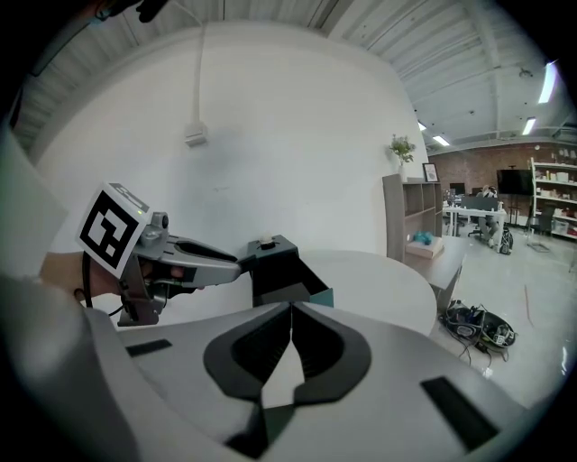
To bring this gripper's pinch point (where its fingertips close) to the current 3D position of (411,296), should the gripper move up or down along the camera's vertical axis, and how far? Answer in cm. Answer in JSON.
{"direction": "down", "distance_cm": 5.9}

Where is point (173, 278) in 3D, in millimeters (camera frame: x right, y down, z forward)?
(-131, 49, 120)

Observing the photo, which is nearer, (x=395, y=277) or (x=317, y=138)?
(x=395, y=277)

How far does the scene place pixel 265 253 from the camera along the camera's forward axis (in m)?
0.386

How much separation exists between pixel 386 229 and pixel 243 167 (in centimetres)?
91.5

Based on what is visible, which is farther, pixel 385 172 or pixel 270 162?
pixel 385 172

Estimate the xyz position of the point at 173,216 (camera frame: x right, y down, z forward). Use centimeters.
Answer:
(-48.8, -7.6, 46.1)

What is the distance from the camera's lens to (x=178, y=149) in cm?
42.3

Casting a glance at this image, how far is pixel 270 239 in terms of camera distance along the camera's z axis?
497mm

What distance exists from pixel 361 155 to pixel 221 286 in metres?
0.925

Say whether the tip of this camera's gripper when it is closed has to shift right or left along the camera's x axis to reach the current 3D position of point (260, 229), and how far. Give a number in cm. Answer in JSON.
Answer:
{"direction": "left", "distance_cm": 12.6}

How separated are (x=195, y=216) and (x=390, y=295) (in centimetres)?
67.0

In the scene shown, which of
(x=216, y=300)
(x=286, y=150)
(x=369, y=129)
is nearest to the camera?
(x=216, y=300)

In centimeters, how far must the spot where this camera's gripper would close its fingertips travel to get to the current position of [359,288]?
21.7

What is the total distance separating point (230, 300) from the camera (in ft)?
0.938

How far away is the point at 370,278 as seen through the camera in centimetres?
27.5

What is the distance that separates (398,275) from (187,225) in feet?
2.371

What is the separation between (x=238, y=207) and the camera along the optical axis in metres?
0.537

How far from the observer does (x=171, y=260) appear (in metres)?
0.113

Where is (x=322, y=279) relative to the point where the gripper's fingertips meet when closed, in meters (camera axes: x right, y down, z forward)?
(0.084, 0.057, 0.213)

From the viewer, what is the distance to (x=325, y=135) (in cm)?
59.9

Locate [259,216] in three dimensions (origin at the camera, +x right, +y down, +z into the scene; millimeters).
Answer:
(-135, -78, 567)

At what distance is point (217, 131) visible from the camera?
1.515 feet

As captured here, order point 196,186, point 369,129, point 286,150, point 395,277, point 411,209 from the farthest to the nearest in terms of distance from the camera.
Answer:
1. point 411,209
2. point 369,129
3. point 286,150
4. point 196,186
5. point 395,277

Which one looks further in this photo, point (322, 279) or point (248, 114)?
point (248, 114)

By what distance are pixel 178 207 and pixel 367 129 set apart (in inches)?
43.84

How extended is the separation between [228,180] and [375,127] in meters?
0.972
